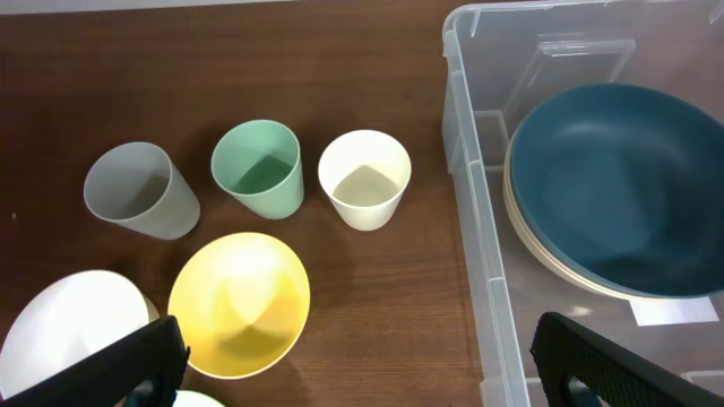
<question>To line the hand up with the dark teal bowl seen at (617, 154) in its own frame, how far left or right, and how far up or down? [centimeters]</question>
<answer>right by 25.0 cm and down by 4.1 cm</answer>
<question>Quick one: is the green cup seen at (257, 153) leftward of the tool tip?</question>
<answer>yep</answer>
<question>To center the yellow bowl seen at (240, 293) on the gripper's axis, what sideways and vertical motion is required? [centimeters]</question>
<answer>left by 11.8 cm and down by 15.9 cm</answer>
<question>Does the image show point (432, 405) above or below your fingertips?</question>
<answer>below</answer>
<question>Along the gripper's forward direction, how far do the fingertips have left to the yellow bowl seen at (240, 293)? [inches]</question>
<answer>8.1 in</answer>
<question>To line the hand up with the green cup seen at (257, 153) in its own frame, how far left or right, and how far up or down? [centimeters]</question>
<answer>left by 10.5 cm and down by 4.2 cm</answer>
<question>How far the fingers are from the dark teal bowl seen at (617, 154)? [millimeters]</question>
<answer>373 mm</answer>
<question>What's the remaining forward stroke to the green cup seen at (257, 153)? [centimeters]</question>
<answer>27.8 cm</answer>
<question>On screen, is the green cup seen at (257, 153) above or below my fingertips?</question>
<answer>above</answer>
